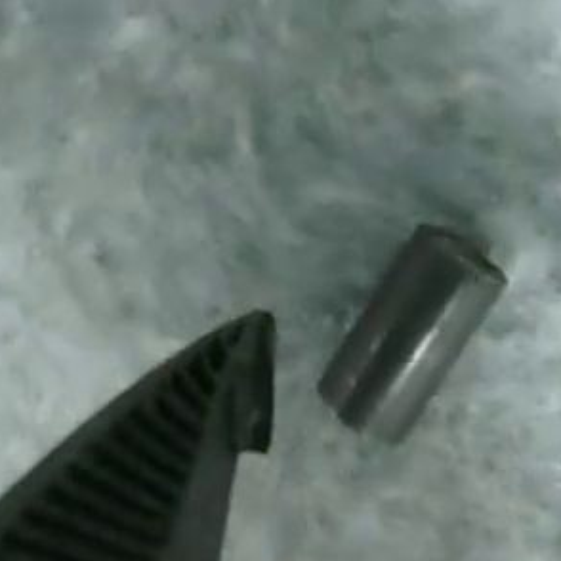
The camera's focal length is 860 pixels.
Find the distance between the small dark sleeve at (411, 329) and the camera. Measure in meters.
From where the picture was taken, the small dark sleeve at (411, 329) is about 0.14 meters away.
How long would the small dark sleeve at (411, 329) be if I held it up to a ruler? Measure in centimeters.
The true length of the small dark sleeve at (411, 329), not its pixel size, is 4 centimeters.
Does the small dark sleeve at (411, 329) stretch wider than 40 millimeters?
no
